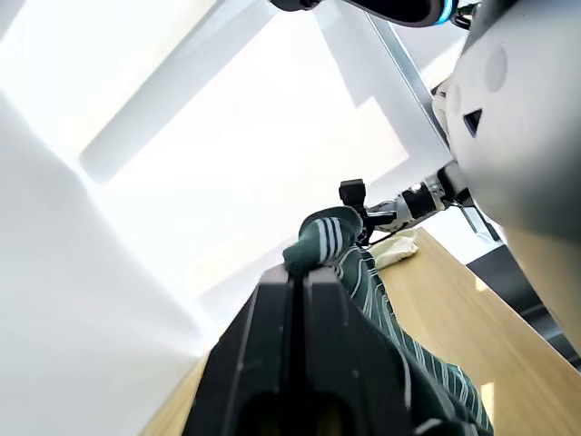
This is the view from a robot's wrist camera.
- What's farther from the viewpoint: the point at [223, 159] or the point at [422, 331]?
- the point at [223, 159]
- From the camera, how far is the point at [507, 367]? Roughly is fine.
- Close to 34 cm.
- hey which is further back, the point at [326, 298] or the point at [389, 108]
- I think the point at [389, 108].
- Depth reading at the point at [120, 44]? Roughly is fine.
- It's 84 cm away.
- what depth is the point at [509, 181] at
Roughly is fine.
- It's about 15 cm away.
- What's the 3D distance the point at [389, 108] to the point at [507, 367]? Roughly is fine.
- I get 75 cm.
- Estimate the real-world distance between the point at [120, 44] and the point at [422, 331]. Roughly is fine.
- My estimate is 113 cm.
